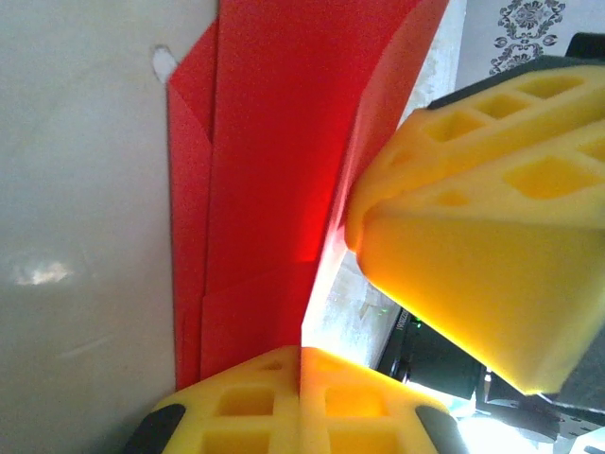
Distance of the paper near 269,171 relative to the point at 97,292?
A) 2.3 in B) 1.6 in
B)
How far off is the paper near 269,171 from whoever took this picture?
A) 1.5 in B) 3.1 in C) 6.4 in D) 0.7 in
B)
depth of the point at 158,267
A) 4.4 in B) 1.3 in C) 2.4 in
C)
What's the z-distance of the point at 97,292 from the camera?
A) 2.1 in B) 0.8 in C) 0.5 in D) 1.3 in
A)
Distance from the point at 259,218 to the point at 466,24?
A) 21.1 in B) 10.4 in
A)
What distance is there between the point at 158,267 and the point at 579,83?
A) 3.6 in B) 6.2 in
A)
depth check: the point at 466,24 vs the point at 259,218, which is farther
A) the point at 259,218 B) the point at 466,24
B)
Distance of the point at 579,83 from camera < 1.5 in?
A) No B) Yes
A)
